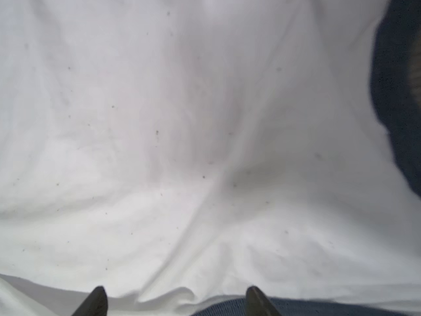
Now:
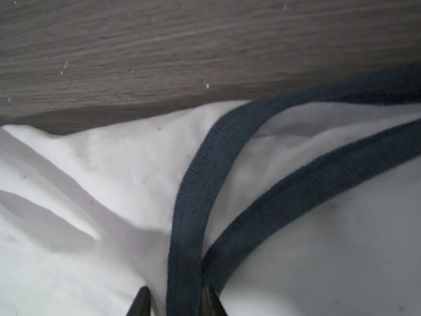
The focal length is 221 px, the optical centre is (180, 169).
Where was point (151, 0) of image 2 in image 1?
out of view
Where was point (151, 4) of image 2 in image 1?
out of view
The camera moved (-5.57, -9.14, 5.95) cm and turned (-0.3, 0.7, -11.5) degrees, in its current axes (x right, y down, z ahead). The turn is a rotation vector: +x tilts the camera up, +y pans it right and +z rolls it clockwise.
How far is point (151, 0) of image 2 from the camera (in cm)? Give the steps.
In image 1: out of view, so can't triangulate
Depth: about 11.7 cm
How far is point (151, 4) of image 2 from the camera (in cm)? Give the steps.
In image 1: out of view, so can't triangulate
Depth: about 11.7 cm
